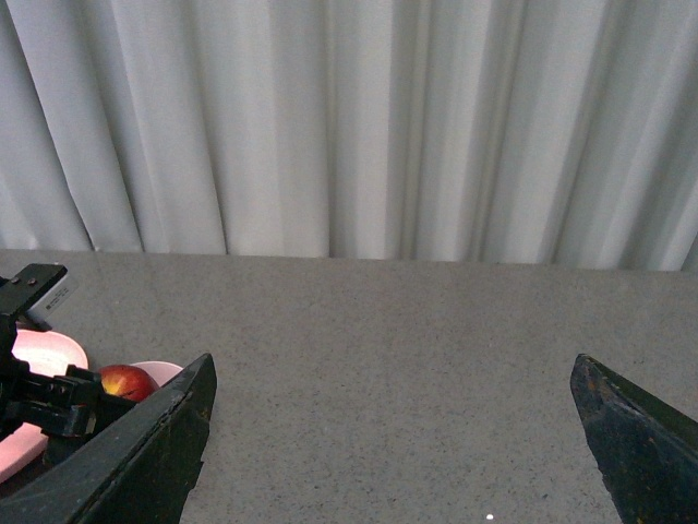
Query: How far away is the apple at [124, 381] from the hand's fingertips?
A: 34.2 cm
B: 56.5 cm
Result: A
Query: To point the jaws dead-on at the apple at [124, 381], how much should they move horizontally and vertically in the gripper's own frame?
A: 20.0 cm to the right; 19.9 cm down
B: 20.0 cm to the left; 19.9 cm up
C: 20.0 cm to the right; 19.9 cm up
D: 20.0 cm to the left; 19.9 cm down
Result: D
